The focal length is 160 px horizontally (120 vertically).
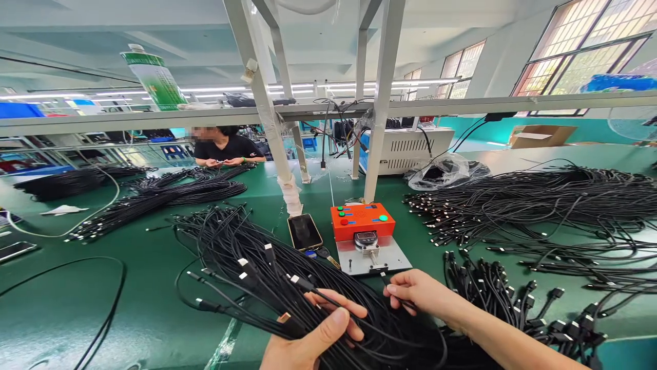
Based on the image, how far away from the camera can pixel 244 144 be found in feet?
4.501

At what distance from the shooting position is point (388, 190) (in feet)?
2.508

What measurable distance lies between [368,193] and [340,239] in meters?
0.251

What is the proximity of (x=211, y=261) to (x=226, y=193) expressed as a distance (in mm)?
502

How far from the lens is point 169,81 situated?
0.513 meters

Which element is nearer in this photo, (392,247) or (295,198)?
(392,247)

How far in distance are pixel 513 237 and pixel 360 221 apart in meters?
0.451

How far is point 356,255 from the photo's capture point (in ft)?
1.297

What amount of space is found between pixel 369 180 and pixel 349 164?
0.615 meters

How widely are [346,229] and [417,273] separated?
0.605 feet

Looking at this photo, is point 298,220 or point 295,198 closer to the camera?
point 295,198

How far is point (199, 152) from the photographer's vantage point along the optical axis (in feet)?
4.437

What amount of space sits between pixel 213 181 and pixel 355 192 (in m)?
0.824

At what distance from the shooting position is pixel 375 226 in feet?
1.375

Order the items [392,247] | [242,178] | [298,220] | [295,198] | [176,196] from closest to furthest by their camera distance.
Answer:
[392,247] → [295,198] → [298,220] → [176,196] → [242,178]

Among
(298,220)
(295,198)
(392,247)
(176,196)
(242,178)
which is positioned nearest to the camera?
(392,247)

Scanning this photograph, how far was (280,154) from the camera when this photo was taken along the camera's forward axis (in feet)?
1.499

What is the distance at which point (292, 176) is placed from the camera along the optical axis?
518mm

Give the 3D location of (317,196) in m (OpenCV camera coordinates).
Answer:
(-0.105, 0.086, 0.947)

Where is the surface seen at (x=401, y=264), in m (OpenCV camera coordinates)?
(0.146, 0.233, 0.359)

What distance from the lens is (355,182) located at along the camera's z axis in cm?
92.4

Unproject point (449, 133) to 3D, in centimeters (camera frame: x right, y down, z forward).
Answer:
(56.4, -34.0, 80.4)
